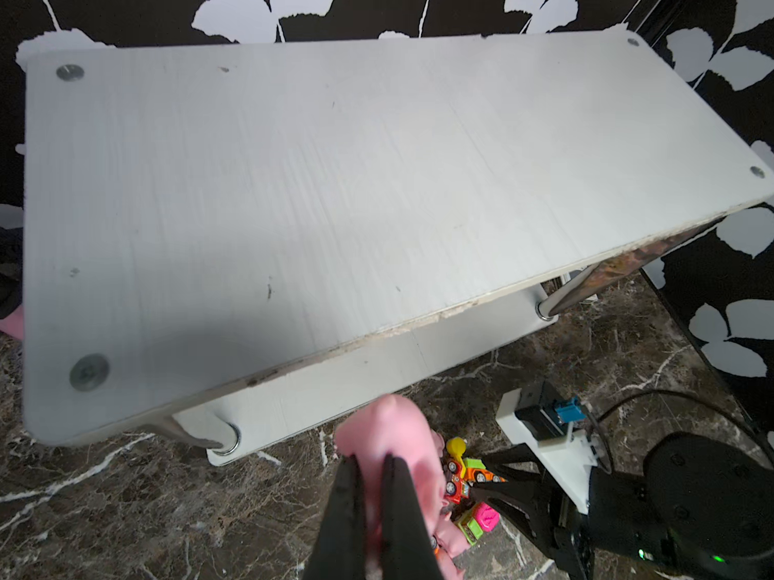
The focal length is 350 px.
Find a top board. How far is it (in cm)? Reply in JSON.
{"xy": [277, 201], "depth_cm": 17.6}
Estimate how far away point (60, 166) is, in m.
0.160
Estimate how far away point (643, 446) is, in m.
0.532
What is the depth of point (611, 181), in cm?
23.8
